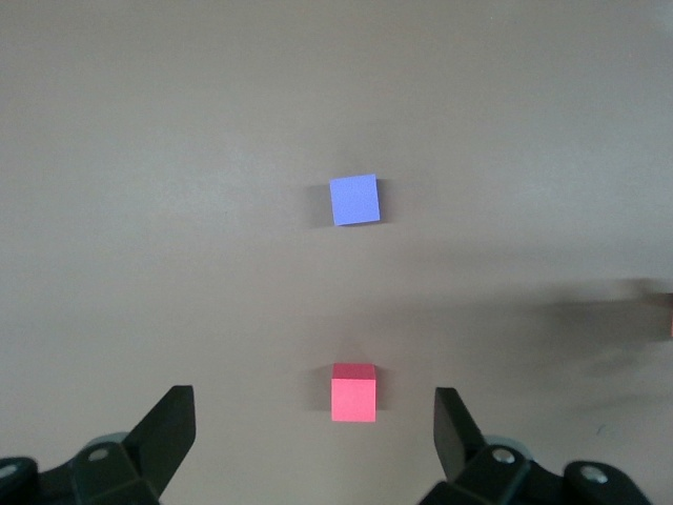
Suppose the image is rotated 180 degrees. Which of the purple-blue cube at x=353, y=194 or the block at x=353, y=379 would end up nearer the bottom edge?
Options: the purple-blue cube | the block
the purple-blue cube
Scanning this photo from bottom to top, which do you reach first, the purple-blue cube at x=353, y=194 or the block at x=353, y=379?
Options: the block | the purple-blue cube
the block
